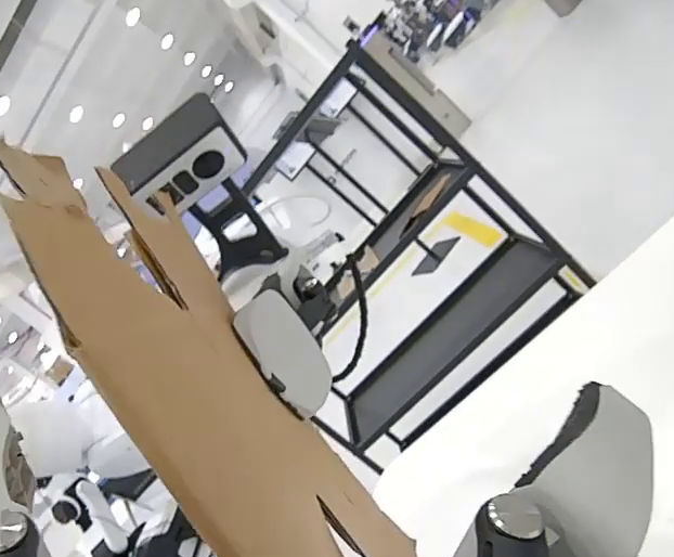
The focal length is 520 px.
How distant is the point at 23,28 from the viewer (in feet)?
14.624

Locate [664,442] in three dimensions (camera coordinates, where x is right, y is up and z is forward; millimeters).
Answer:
(256, -130, 414)

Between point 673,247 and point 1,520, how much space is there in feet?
2.086

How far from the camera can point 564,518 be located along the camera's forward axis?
0.081m

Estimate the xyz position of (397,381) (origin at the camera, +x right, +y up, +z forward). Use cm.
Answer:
(14.4, -28.1, 137.6)

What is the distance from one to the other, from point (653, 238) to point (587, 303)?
9.6cm

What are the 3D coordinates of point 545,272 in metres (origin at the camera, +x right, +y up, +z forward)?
(0.450, 0.004, 1.219)

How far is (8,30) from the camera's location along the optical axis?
172.94 inches

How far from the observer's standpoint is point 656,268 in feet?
1.867

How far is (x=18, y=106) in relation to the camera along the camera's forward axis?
15.788 ft

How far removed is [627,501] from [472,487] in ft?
1.676

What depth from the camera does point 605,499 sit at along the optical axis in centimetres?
8.2

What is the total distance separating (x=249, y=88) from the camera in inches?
251.36

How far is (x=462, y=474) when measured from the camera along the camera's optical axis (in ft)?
1.888

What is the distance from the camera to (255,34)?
242.13 inches
